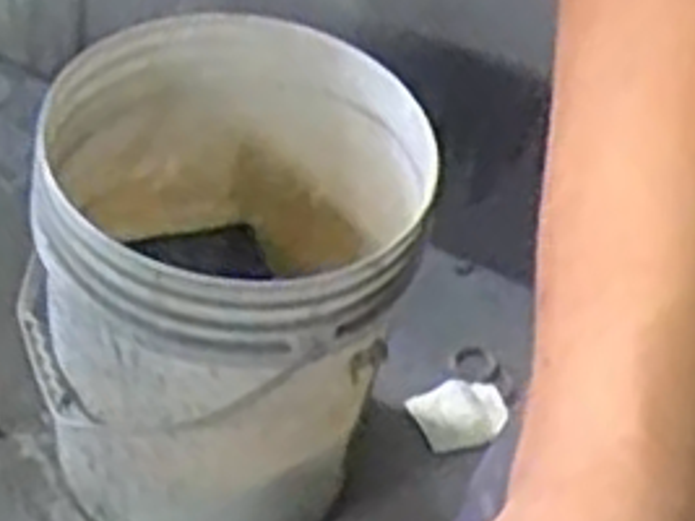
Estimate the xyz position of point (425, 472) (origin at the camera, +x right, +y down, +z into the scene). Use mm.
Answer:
(69, 188, 1351)

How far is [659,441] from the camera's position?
0.30 metres

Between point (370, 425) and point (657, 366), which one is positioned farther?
point (370, 425)

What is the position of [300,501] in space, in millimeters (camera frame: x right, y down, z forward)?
(-39, 200, 1260)

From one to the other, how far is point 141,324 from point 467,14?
505 mm

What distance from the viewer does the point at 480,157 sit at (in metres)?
1.42

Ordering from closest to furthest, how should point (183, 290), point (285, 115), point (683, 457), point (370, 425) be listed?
point (683, 457)
point (183, 290)
point (285, 115)
point (370, 425)

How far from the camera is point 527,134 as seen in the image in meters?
1.46

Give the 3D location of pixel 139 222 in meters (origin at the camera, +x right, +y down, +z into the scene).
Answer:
(-0.177, -0.032, 1.282)

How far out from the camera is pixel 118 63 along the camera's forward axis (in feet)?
3.86

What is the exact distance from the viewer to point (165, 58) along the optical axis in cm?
119.5

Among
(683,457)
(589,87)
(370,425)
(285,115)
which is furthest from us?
(370,425)

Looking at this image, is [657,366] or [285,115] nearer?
[657,366]

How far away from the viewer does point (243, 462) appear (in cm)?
117.4

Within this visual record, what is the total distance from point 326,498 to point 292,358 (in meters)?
0.26

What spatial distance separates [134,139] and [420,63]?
0.990 ft

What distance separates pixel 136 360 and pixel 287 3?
464 mm

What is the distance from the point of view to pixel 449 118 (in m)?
1.39

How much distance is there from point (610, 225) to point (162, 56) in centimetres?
89.3

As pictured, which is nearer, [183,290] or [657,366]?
[657,366]

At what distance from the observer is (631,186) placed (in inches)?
13.35

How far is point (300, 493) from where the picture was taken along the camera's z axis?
4.076ft

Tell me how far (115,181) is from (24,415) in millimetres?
236
